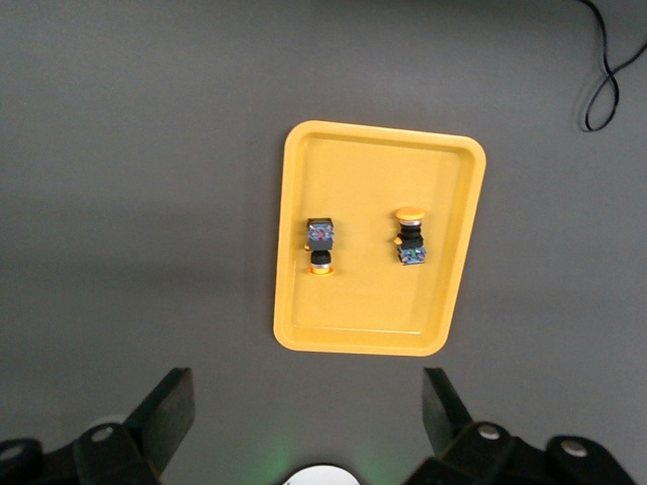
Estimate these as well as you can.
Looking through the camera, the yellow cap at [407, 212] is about 53.5 cm away.
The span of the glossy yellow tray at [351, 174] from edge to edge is 26.5 cm.
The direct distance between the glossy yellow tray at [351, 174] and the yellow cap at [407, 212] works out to 9.3 cm.
